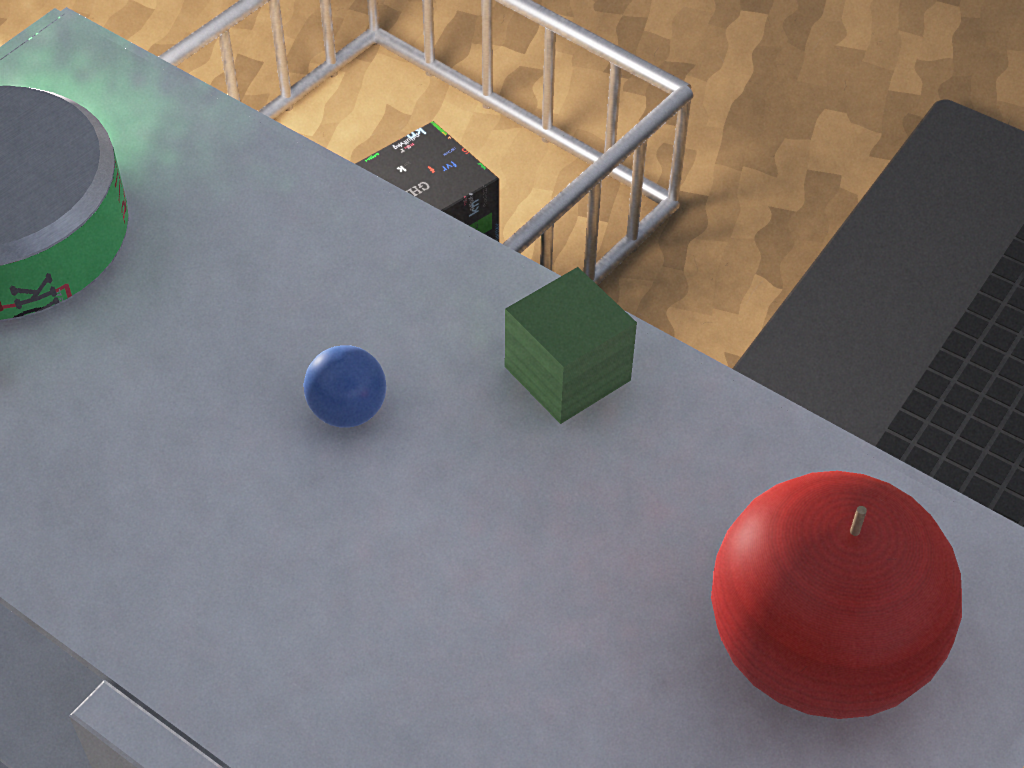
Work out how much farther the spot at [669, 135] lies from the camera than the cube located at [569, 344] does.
~65.1 centimetres.
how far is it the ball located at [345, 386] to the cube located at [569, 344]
~7.0 centimetres.
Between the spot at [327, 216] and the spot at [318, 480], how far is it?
~11.3 centimetres.
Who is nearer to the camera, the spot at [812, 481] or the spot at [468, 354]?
The spot at [812, 481].
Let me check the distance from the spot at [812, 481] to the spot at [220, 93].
~29.2 centimetres.
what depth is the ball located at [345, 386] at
~50.3 centimetres.
